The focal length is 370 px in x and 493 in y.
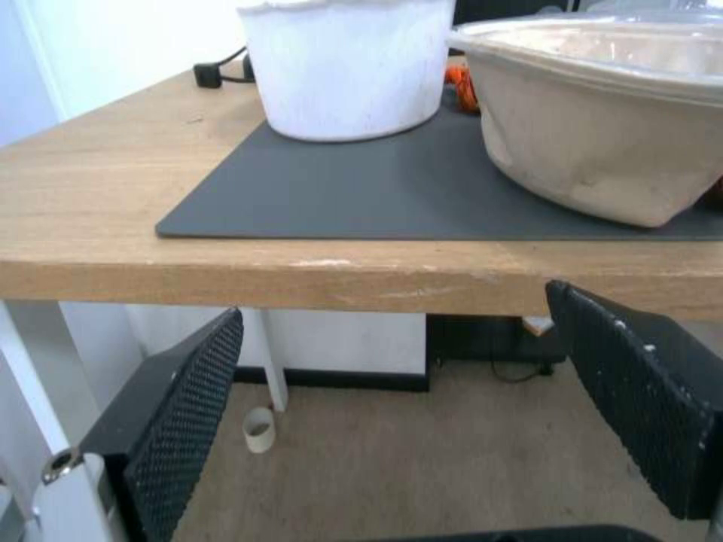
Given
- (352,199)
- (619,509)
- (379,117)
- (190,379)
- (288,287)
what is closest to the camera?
(190,379)

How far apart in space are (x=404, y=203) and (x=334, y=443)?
2.667ft

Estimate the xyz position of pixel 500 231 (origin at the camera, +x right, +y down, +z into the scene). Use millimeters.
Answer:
(76, -19, 206)

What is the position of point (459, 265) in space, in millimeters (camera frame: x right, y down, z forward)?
(48, -4, 187)

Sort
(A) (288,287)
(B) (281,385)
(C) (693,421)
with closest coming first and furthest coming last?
(C) (693,421) → (A) (288,287) → (B) (281,385)

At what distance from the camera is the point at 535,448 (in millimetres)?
931

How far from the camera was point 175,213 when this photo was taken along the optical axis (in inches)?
9.90

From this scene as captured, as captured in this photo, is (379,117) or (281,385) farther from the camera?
(281,385)

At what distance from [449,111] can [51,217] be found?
0.350m

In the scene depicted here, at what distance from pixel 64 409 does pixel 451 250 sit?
1.561ft

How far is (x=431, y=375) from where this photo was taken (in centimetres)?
111.3

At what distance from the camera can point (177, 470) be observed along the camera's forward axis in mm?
84

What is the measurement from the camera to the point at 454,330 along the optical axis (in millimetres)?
1152

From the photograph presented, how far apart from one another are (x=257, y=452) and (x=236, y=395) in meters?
0.206

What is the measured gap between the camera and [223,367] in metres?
0.107

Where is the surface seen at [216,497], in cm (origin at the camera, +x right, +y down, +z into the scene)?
(-35.2, 39.9, 88.2)

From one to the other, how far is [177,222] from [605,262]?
248mm

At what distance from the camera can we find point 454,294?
18.9cm

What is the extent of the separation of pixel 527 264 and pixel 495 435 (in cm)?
87.6

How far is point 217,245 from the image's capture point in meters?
0.219

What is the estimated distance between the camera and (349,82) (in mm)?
303

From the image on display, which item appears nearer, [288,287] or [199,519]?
[288,287]

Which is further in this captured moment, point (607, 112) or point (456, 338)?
point (456, 338)
